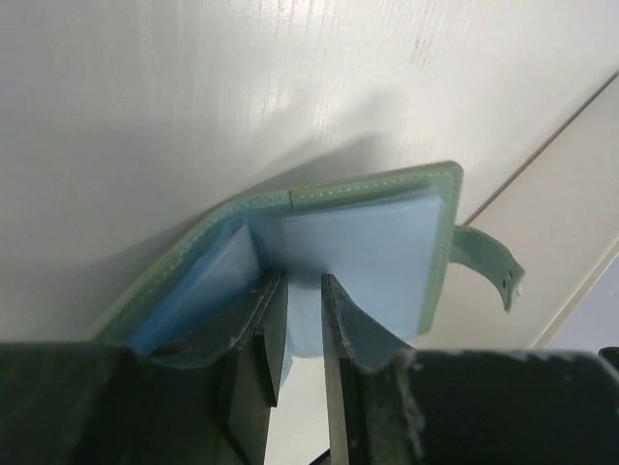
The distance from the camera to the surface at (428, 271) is 0.150 metres.
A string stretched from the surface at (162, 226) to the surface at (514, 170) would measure 0.260 metres.
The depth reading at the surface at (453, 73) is 0.167 metres.
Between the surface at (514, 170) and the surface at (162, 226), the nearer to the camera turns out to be the surface at (162, 226).
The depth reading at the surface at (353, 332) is 0.085 metres.
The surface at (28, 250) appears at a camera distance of 0.089 metres.
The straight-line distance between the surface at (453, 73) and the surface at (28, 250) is 0.169 metres.
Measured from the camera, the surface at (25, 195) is 0.083 metres away.
